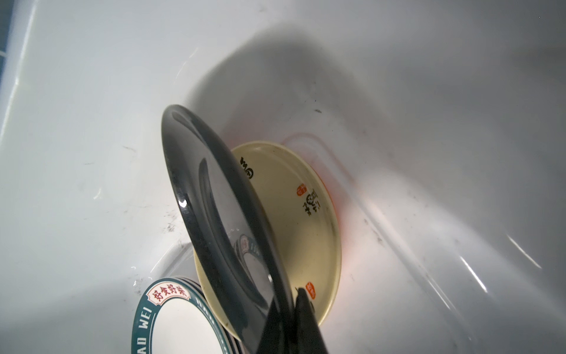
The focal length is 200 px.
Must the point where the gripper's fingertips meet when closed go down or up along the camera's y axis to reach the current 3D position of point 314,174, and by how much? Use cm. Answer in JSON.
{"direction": "up", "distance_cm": 5.6}

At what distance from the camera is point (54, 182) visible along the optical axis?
13.3 centimetres

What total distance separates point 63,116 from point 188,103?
63mm

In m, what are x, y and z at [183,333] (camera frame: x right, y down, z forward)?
(-0.115, 0.154, 0.218)

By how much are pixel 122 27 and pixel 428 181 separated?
178mm

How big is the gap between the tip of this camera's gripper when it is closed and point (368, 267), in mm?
76

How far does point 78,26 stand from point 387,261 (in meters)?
0.20

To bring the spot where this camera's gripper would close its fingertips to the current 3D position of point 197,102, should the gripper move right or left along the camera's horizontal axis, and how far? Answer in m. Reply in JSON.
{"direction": "left", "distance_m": 0.063}

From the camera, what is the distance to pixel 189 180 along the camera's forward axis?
14.2 centimetres

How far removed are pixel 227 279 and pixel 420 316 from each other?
0.13m

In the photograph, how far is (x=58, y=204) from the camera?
0.483 ft

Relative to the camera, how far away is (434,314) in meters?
0.12

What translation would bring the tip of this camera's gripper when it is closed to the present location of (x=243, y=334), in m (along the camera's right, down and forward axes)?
(-0.029, 0.043, 0.038)

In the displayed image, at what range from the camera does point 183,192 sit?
15.0 centimetres

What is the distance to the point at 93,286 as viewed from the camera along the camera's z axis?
24.6 cm

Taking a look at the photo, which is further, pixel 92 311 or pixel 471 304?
pixel 92 311

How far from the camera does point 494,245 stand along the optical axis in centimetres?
10.7

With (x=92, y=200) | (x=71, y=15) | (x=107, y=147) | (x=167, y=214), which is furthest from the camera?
(x=167, y=214)

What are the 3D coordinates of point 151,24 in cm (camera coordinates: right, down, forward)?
(-6.6, -7.1, 9.5)

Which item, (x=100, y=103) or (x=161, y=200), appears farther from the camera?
(x=161, y=200)

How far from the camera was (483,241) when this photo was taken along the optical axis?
0.11 m

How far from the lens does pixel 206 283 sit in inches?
6.56

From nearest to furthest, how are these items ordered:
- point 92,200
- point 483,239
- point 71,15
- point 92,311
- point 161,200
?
1. point 71,15
2. point 483,239
3. point 92,200
4. point 161,200
5. point 92,311

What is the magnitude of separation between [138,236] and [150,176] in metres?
0.10

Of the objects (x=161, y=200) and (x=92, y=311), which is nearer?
(x=161, y=200)

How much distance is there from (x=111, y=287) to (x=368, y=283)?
32.5 centimetres

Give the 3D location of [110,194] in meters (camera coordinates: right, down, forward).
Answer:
(-0.147, 0.008, 0.165)
